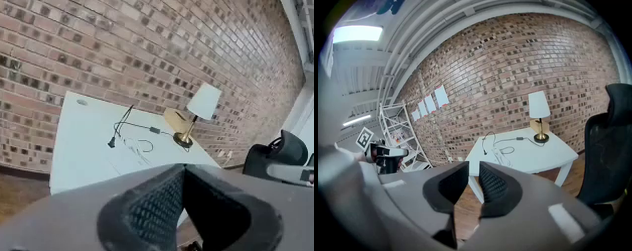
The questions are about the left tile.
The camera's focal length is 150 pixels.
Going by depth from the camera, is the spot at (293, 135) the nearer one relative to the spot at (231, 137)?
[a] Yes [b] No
[a]
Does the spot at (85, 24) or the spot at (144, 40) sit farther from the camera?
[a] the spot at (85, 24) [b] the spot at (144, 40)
[b]
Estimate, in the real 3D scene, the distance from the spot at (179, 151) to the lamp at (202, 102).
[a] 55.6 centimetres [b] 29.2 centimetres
[b]
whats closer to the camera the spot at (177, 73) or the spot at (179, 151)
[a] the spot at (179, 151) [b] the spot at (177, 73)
[a]
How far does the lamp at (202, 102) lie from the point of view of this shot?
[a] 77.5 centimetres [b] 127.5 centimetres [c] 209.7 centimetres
[a]
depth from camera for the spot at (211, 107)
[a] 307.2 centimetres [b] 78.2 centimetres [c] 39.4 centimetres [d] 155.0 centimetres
[b]
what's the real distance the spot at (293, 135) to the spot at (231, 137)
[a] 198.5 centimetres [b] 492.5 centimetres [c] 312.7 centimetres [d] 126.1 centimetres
[d]
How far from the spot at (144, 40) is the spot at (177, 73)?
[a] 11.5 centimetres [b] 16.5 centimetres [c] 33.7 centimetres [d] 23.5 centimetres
[c]
